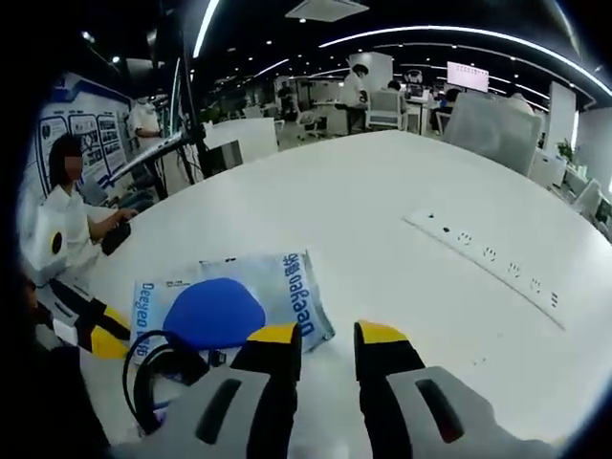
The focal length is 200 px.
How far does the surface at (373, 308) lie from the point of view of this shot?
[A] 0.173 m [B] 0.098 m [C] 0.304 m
A
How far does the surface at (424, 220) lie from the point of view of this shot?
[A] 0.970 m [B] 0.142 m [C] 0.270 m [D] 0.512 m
C
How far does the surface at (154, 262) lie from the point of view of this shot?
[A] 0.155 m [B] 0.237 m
B
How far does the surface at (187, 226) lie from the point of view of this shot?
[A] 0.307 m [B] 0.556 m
A
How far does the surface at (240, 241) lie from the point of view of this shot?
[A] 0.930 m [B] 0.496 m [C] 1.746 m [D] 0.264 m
D
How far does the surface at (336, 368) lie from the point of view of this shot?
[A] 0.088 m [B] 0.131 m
B
